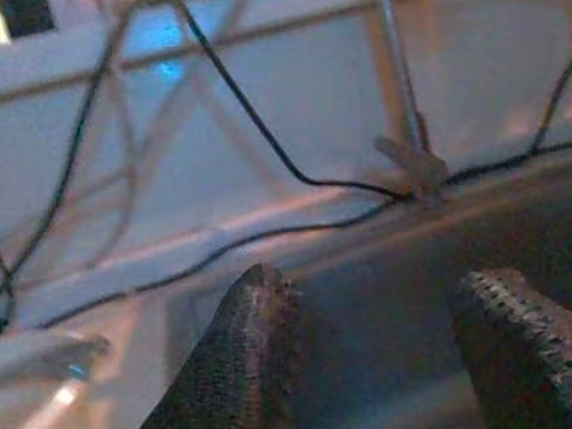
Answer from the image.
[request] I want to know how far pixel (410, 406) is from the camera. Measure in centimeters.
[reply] approximately 50.7 centimeters
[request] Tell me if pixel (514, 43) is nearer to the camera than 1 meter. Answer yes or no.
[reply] yes
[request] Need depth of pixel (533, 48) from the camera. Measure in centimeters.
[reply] approximately 60.5 centimeters
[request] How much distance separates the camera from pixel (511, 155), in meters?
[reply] approximately 0.615 meters
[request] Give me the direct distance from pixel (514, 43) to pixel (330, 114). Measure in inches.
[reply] approximately 8.2 inches
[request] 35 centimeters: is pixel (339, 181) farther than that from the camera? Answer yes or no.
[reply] yes
